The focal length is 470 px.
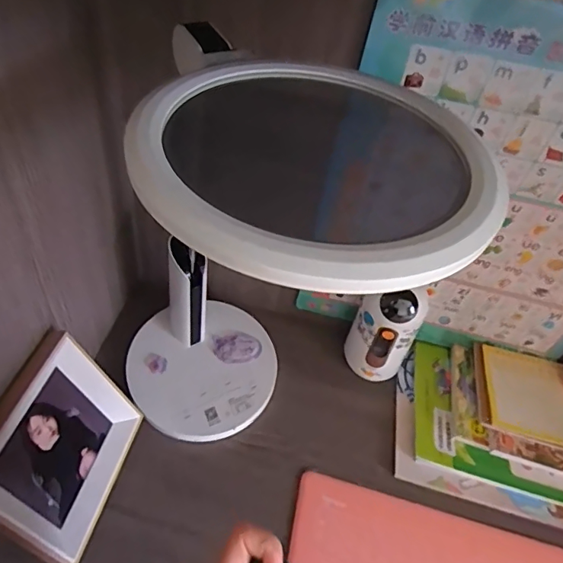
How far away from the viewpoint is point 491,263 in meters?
0.62

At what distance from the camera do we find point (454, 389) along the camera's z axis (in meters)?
0.71

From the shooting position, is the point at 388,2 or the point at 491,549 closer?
the point at 388,2

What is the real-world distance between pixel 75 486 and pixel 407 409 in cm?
44.0

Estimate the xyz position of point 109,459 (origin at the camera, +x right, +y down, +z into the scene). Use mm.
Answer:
(-210, 210, 585)

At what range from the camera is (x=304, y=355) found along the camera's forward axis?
72.9 centimetres

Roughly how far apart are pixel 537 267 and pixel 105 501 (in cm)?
59.2

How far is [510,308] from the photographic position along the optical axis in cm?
67.0

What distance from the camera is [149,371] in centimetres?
66.5

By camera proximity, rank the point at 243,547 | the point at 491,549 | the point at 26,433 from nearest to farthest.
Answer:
the point at 243,547, the point at 26,433, the point at 491,549

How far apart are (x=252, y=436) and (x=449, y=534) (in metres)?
0.26

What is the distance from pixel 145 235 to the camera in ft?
2.32

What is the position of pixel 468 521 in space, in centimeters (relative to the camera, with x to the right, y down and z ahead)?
(22.3, 28.3, 62.9)

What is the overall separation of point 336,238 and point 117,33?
0.39 metres

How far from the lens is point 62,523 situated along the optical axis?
0.53 meters

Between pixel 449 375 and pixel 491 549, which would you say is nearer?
pixel 491 549

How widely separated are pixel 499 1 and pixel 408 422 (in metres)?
0.53

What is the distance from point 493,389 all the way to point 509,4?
0.49 meters

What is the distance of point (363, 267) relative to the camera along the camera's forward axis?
20.4cm

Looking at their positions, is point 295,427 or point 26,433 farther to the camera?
point 295,427

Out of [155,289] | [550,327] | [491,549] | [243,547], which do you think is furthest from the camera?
[155,289]

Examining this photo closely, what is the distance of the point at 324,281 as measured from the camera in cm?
20.1

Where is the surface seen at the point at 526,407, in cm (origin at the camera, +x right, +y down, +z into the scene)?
(32.7, 16.3, 68.6)
